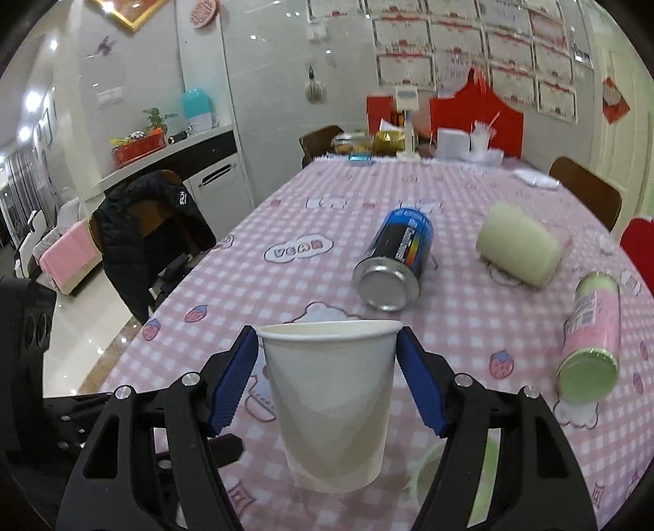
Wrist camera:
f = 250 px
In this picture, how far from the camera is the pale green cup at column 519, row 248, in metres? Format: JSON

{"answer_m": 0.221}

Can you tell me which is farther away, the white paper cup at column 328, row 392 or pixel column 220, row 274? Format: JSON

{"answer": "pixel column 220, row 274"}

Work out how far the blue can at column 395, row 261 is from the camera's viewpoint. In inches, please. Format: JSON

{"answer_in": 8.1}

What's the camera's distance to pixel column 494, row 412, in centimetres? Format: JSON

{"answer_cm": 6.1}

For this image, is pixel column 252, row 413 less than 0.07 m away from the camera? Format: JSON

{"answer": false}

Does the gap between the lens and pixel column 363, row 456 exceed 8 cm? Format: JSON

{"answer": true}

